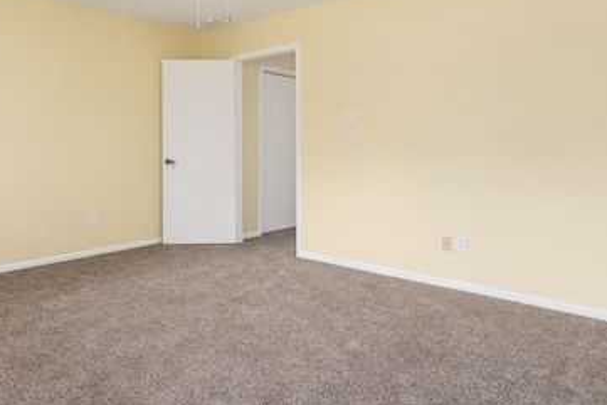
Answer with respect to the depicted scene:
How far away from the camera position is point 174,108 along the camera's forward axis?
474cm

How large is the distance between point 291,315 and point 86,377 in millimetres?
1344

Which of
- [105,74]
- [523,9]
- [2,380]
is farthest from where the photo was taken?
[105,74]

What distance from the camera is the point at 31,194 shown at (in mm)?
3706

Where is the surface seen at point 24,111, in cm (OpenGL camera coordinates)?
(-245, 79, -356)

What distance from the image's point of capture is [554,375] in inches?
99.1

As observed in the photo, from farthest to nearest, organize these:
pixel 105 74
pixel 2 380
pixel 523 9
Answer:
pixel 105 74
pixel 523 9
pixel 2 380

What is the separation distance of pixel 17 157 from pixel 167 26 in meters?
2.20

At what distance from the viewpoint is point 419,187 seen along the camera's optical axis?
155 inches

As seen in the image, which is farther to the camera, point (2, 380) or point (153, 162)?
point (153, 162)

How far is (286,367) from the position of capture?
234 centimetres

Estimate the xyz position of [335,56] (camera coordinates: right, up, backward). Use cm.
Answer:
(27, 137, -422)

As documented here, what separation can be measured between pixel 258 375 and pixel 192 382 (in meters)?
0.31

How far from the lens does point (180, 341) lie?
2516 mm

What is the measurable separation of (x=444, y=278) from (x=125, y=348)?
2.50 metres

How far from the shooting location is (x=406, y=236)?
159 inches

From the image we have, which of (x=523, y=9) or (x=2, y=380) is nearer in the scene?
(x=2, y=380)

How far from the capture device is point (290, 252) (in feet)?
15.6

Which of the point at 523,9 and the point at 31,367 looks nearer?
the point at 31,367

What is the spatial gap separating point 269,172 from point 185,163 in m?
1.29

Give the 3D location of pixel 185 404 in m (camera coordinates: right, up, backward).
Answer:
(-0.51, -0.83, -1.94)

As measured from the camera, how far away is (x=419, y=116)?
3871 mm

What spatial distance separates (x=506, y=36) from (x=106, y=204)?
12.2 ft
